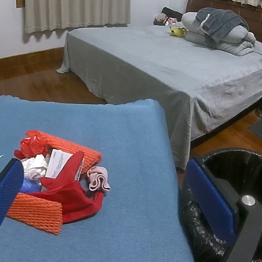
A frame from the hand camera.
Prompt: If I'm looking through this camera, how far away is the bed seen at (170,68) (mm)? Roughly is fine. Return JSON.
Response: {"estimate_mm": 1081}

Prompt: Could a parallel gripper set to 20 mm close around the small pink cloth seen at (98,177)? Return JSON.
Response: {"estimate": false}

